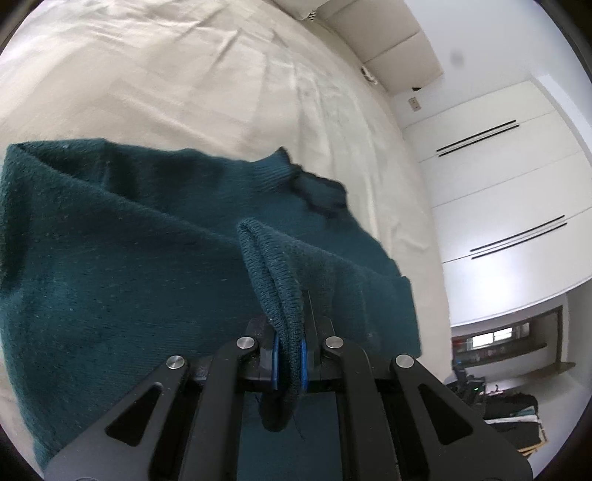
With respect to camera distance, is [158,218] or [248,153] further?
[248,153]

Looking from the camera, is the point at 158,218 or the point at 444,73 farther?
the point at 444,73

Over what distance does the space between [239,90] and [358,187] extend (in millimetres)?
248

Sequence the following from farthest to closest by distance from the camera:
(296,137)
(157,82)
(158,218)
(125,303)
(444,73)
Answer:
(444,73) > (296,137) > (157,82) > (158,218) > (125,303)

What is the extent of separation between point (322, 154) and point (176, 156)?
22.3 cm

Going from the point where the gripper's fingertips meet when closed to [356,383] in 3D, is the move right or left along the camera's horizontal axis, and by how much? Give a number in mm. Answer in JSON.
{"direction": "right", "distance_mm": 20}

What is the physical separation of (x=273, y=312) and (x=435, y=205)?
6.966ft

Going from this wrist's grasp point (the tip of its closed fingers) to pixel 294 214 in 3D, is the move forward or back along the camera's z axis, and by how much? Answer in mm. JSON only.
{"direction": "forward", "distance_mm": 83}

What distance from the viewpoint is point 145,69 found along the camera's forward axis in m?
0.130

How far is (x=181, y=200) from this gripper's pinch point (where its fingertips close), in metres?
0.090

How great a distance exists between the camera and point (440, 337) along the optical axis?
0.654 metres

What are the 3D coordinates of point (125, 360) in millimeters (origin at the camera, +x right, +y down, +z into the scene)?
(-80, 60, 79)

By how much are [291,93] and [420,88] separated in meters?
2.012

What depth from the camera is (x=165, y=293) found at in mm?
109

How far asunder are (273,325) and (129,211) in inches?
3.71

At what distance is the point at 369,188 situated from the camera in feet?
1.346

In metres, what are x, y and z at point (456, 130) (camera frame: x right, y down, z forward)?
(1.670, -1.070, 1.629)

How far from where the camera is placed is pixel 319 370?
0.067m

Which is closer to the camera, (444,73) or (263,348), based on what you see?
(263,348)

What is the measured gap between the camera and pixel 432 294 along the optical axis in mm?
639

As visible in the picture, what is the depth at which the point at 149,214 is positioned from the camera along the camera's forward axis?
0.110m

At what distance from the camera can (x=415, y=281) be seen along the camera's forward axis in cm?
48.7

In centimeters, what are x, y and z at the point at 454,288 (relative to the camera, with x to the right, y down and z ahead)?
(134.7, 40.7, 146.7)

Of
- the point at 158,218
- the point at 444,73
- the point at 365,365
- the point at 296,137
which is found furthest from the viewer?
the point at 444,73

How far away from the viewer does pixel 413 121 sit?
198.3cm

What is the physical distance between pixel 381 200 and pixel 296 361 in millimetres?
427

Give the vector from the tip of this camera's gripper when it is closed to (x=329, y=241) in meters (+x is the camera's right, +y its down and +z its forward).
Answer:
(0.043, -0.031, 0.114)
